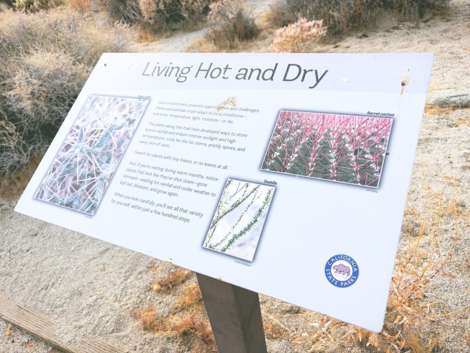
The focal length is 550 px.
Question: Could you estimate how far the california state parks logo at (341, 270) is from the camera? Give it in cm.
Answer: Roughly 116.2 cm.

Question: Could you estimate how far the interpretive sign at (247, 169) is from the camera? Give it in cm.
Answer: Roughly 134.3 cm.

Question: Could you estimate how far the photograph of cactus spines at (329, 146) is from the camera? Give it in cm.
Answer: Roughly 129.0 cm.

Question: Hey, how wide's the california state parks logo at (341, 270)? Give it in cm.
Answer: Roughly 7.3 cm.

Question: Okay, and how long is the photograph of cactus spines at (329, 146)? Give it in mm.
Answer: Roughly 276 mm.

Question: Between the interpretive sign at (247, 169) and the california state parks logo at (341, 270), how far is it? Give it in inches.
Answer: Roughly 13.6 in.

